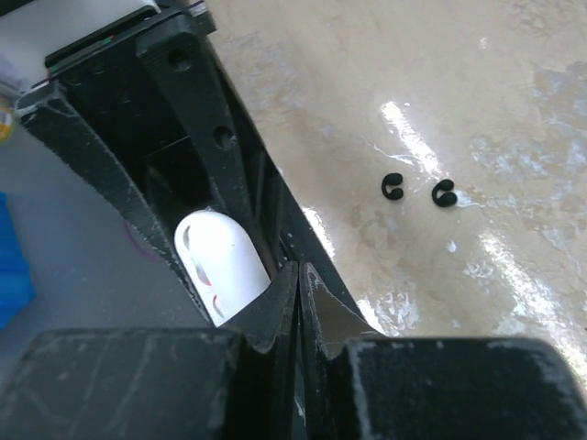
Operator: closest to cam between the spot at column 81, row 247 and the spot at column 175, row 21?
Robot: The spot at column 175, row 21
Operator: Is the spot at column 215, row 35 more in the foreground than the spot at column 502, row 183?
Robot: No
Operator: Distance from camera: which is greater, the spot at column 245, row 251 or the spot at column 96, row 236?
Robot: The spot at column 96, row 236
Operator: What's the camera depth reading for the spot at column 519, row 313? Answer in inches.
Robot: Approximately 12.2 inches
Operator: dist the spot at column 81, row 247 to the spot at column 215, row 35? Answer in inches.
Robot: Approximately 13.8 inches
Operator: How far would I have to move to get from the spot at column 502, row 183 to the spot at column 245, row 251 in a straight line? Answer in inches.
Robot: Approximately 11.3 inches
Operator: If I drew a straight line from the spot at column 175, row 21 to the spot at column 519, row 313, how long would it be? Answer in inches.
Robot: Approximately 13.1 inches
